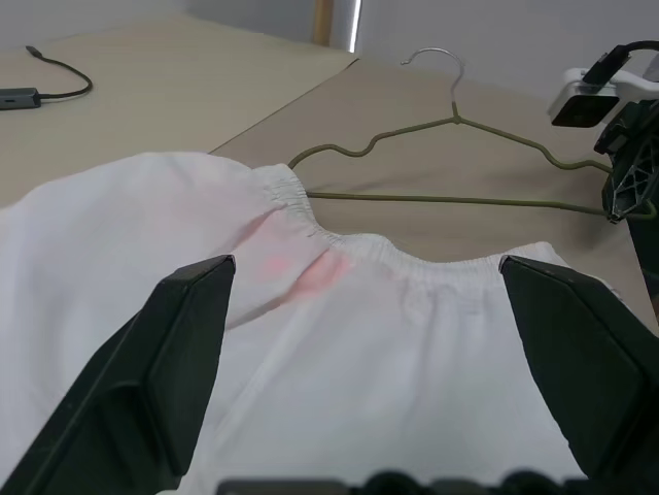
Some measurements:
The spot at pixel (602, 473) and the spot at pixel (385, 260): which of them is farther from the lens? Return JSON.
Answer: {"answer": "spot at pixel (385, 260)"}
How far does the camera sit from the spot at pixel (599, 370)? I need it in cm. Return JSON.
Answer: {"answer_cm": 6.8}
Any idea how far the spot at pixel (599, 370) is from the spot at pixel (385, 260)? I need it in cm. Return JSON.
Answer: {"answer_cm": 21.2}
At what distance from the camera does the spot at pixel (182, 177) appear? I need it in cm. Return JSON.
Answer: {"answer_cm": 30.2}
